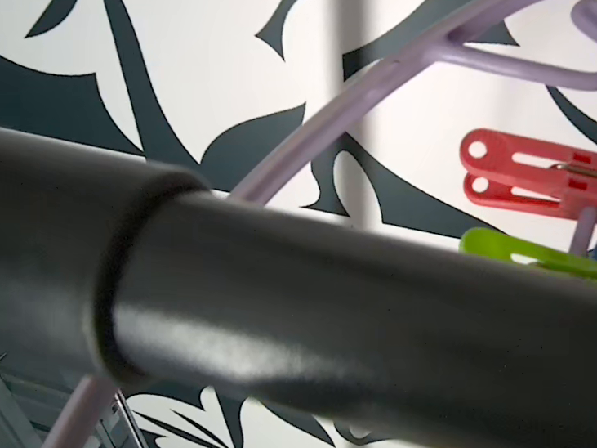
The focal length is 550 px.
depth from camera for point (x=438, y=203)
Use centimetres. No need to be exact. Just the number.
37

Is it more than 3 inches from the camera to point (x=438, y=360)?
no

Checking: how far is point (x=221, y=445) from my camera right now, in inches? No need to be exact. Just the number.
28

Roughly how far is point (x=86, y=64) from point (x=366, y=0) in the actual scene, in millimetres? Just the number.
220

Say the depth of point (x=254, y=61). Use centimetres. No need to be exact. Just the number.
38

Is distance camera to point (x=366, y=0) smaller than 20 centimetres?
no

